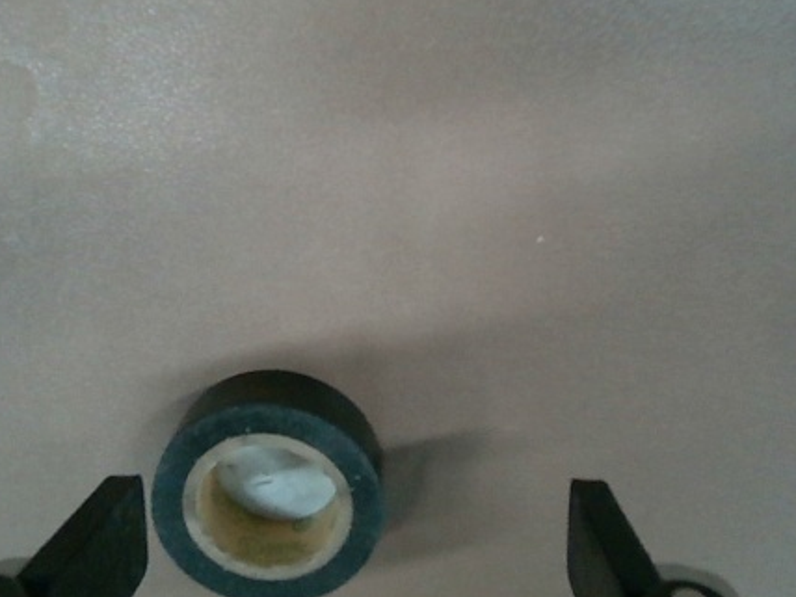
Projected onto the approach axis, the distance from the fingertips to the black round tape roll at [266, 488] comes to 0.7 inches.
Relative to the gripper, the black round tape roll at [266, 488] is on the left.
